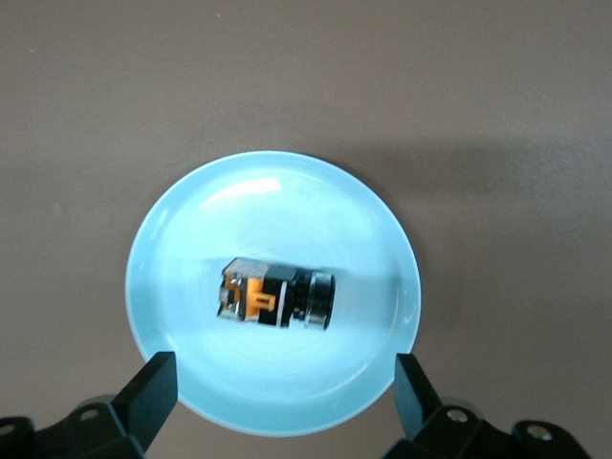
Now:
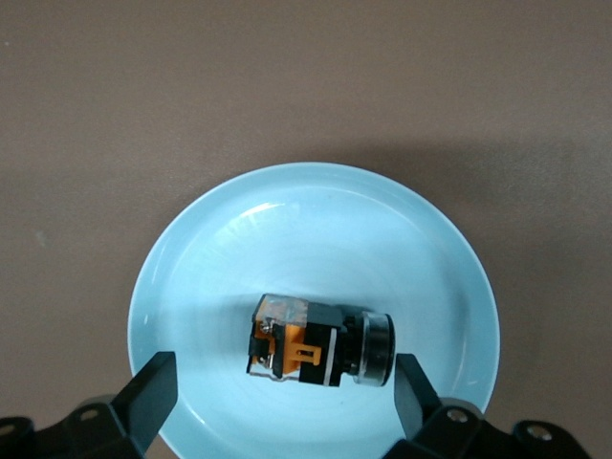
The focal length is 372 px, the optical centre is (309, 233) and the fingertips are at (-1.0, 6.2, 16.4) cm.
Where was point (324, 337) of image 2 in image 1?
[277, 288]
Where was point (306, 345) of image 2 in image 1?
[263, 294]
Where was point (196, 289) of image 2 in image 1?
[181, 252]
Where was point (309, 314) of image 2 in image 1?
[268, 271]
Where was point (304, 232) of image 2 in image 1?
[270, 208]
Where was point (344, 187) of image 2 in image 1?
[302, 172]
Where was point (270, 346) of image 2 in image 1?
[235, 295]
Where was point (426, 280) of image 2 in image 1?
[367, 250]
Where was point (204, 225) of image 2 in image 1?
[188, 200]
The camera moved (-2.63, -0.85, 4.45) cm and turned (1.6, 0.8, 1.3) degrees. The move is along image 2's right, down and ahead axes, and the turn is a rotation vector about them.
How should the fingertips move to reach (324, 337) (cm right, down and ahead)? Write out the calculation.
Same point in image 1: (277, 288)
Lens distortion: small
Without the rotation = (277, 288) rotated by (-1.6, -0.8, -1.3) degrees = (273, 300)
Parallax in x = 273 − 324 = -51 px
Pixels from centre = 273 − 309 = -36 px
Depth = (focal length × move right − pixels from centre × move ahead) ÷ parallax = (372 × (-2.63) − (-36) × 4.45) ÷ (-51) = (-978.36 − (-160.2)) ÷ (-51) = -818.16 ÷ (-51) = 16.0 cm
Right of the camera = (x − centre x) × depth ÷ focal length = (324 − 309) × 16.0 ÷ 372 = 0.6 cm
Down from the camera = (y − centre y) × depth ÷ focal length = (337 − 233) × 16.0 ÷ 372 = 4.5 cm
From the fingertips = (right, down, depth) − fingertips = (0.6, 4.5, 16.0) − (-1.0, 6.2, 16.4) = (1.6, -1.7, -0.4) cm
Between the fingers? maybe
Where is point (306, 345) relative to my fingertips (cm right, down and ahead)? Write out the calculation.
Same point in image 1: (263, 294)
Lens distortion: small
Without the rotation = (263, 294) rotated by (-1.6, -0.8, -1.3) degrees = (259, 306)
Parallax in x = 259 − 306 = -47 px
Pixels from centre = 259 − 309 = -50 px
Depth = (focal length × move right − pixels from centre × move ahead) ÷ parallax = (372 × (-2.63) − (-50) × 4.45) ÷ (-47) = (-978.36 − (-222.5)) ÷ (-47) = -755.86 ÷ (-47) = 16.1 cm
Right of the camera = (x − centre x) × depth ÷ focal length = (306 − 309) × 16.1 ÷ 372 = -0.1 cm
Down from the camera = (y − centre y) × depth ÷ focal length = (345 − 233) × 16.1 ÷ 372 = 4.8 cm
From the fingertips = (right, down, depth) − fingertips = (-0.1, 4.8, 16.1) − (-1.0, 6.2, 16.4) = (0.9, -1.4, -0.3) cm
Between the fingers? maybe
